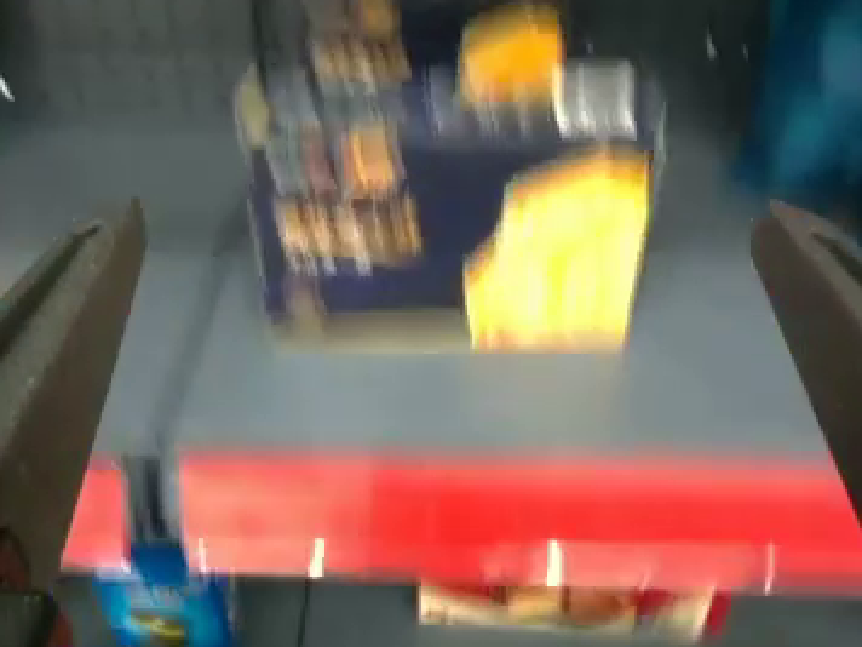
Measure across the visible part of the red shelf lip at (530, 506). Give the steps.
Physical span ≈ 4.9 cm
Edges: (528, 583), (532, 457)
Apparent span = sqrt((532 - 528)^2 + (583 - 457)^2) = 126 px
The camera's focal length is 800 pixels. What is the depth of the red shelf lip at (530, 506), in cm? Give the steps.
Distance = focal length * physical span / apparent span = 800 * 4.9 / 126 = 31.1 cm
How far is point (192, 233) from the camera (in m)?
0.46
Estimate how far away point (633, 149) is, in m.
0.33
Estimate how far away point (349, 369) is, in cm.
37.2
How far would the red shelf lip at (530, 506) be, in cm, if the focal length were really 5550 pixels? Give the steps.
Distance = focal length * physical span / apparent span = 5550 * 4.9 / 126 = 215.8 cm
